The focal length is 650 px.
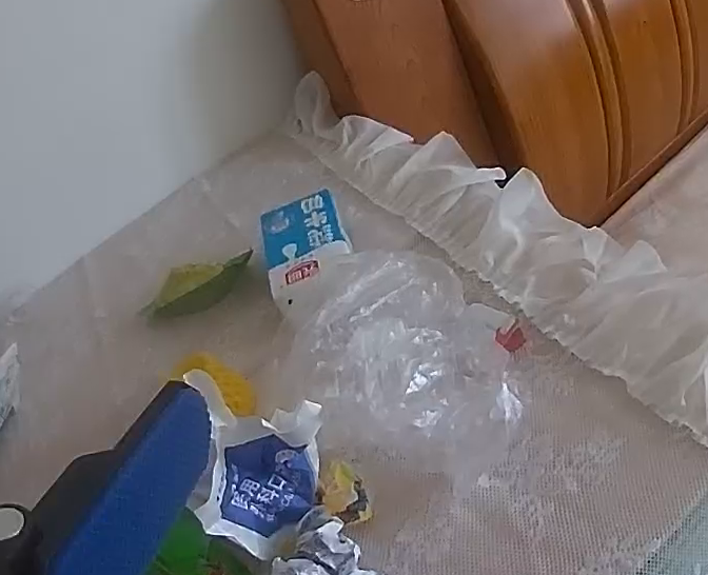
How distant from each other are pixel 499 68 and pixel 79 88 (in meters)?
0.45

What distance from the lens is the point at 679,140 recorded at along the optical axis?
2.958 feet

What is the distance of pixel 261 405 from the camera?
0.46m

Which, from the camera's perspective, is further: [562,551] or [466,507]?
[466,507]

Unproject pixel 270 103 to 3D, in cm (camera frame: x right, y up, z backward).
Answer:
(-9.9, 20.4, -71.3)

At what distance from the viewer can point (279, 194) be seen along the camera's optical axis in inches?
24.86

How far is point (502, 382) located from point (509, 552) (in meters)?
0.10

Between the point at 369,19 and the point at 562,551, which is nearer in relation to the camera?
the point at 562,551

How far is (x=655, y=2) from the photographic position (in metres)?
0.74

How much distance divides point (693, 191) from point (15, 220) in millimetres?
892

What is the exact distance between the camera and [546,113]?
2.331ft

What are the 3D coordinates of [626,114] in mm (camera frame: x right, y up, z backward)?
(360, 228, -788)

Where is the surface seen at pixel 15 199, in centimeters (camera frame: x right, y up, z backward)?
(-35.7, 7.8, -60.9)

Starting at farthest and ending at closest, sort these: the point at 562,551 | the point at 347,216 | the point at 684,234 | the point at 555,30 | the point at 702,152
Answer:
the point at 702,152 > the point at 684,234 > the point at 555,30 > the point at 347,216 > the point at 562,551

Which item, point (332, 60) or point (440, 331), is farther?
point (332, 60)

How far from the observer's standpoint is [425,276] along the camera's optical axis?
16.15 inches

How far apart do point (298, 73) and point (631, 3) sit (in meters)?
0.44

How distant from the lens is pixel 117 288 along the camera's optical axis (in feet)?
2.02

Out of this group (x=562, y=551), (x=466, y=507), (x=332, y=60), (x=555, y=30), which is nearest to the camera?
(x=562, y=551)

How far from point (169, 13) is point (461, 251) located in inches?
15.18

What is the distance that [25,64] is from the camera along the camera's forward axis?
552mm

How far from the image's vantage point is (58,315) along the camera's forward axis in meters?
0.62

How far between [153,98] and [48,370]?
0.959 ft
